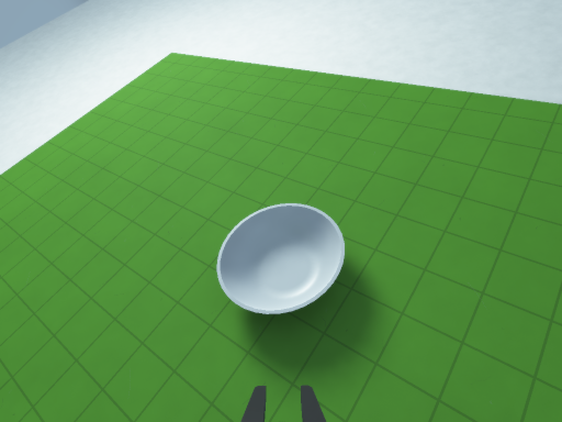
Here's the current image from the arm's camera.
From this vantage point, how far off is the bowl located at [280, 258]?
33.4 centimeters.

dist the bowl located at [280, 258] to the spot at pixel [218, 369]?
10.7 centimeters.

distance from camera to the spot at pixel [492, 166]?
35.2 centimeters.

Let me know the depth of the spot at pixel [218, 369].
28.4 centimeters.

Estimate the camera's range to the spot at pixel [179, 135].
52.3 centimeters.

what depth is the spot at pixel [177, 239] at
38.8 centimeters.

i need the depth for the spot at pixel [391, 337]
26.9 centimeters.

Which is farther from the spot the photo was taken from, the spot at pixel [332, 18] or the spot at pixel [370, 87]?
The spot at pixel [332, 18].

